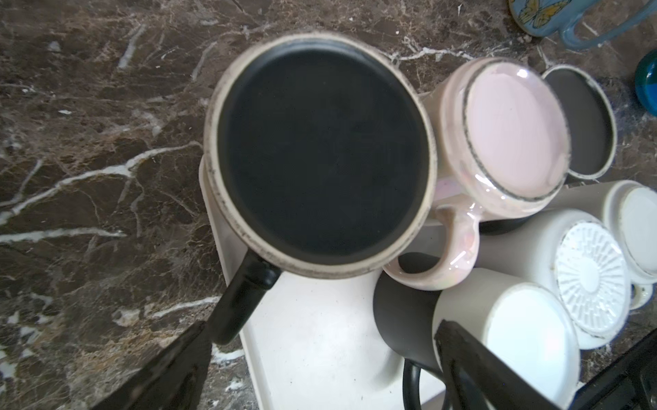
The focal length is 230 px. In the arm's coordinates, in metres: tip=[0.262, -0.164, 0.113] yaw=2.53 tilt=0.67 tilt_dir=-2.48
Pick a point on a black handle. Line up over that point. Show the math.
Black handle: pixel (256, 275)
Where the gripper would land: (294, 292)
Gap right in the image ≈ -0.027 m
Gap up in the image ≈ 0.023 m
Image right, in the arm's axes = (cos(yaw), sin(yaw)) = (cos(2.53), sin(2.53)) = (-0.819, 0.574)
Image up, in the arm's axes = (-sin(yaw), cos(yaw)) = (-0.574, -0.819)
Move = gap right × image right + gap up × image up = -0.027 × (-0.819, 0.574) + 0.023 × (-0.574, -0.819) = (0.009, -0.034) m
New position = tip + move = (0.262, -0.164) + (0.009, -0.034) = (0.271, -0.198) m
Distance to move = √(0.009² + (-0.034)²) = 0.035 m
Already lined up (within 0.02 m)? 0.035 ≥ 0.02, so no
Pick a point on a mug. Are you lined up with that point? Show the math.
Mug: pixel (493, 108)
Where the gripper would land: (294, 292)
Gap right in the image ≈ 0.086 m
Gap up in the image ≈ 0.100 m
Image right, in the arm's axes = (cos(yaw), sin(yaw)) = (cos(2.53), sin(2.53)) = (-0.819, 0.574)
Image up, in the arm's axes = (-sin(yaw), cos(yaw)) = (-0.574, -0.819)
Move = gap right × image right + gap up × image up = 0.086 × (-0.819, 0.574) + 0.100 × (-0.574, -0.819) = (-0.128, -0.033) m
New position = tip + move = (0.262, -0.164) + (-0.128, -0.033) = (0.134, -0.197) m
Distance to move = √((-0.128)² + (-0.033)²) = 0.132 m
Lined up (within 0.02 m)? 0.132 ≥ 0.02, so no
